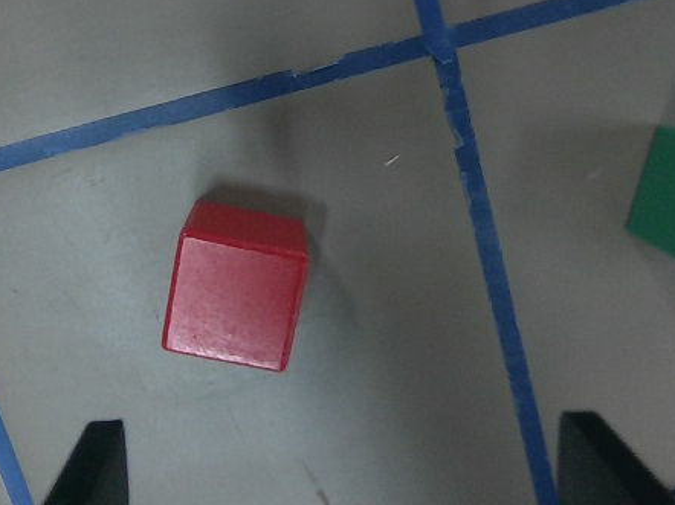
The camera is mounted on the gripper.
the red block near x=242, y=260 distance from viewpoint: 25.8 centimeters
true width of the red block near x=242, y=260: 4.8 centimeters
